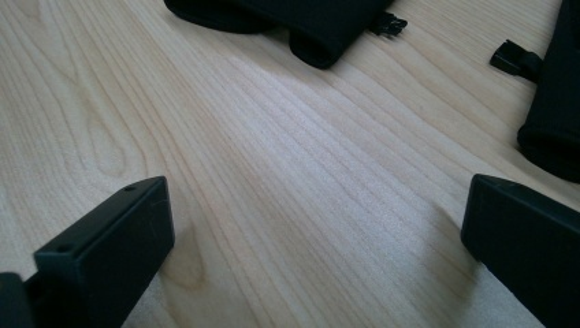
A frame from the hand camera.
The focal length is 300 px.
Between the spot at (x=283, y=286) and the spot at (x=304, y=14), the one more in the foreground is the spot at (x=283, y=286).
Between the spot at (x=458, y=274) and the spot at (x=577, y=226), the one more in the foreground is the spot at (x=577, y=226).
Between the spot at (x=483, y=118) and the spot at (x=159, y=37), the one more in the foreground is the spot at (x=483, y=118).
The z-distance from the camera to the spot at (x=137, y=196) is 6.8 centimeters.
The distance of the spot at (x=159, y=37) from the spot at (x=283, y=286) is about 12.4 centimeters.
